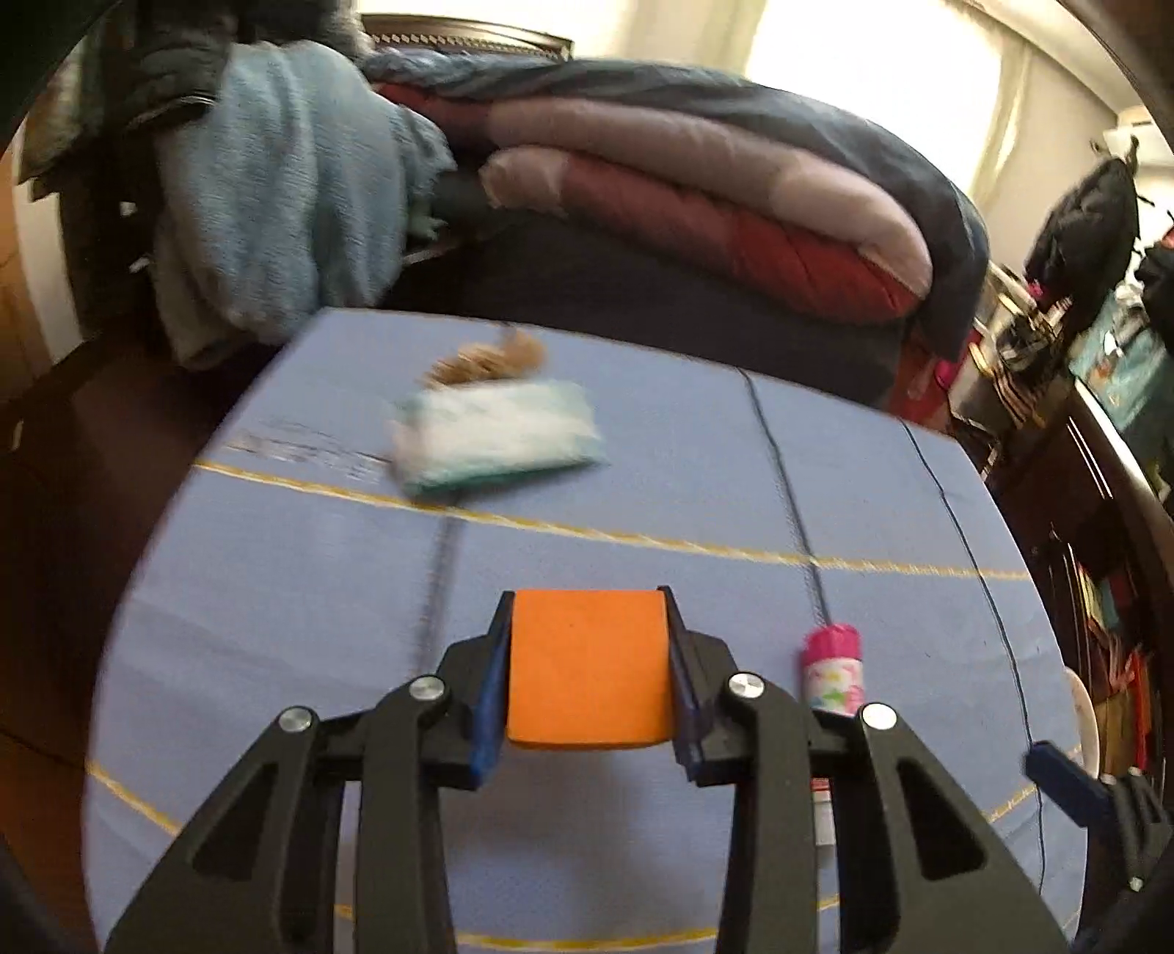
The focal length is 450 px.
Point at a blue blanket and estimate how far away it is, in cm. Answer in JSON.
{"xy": [291, 190], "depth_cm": 27.0}
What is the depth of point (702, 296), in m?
0.449
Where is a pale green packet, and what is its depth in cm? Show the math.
Pixel: (491, 432)
Endpoints: (487, 382), (503, 482)
Apparent span = sqrt((503 - 487)**2 + (482 - 382)**2) = 101 px
Real span ~ 4.6 cm
Depth = focal length * real span / apparent span = 450 * 4.6 / 101 = 20.5 cm
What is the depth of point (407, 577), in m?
0.158
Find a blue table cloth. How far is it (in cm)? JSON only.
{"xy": [287, 581], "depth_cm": 14.4}
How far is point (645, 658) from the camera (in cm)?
9.4
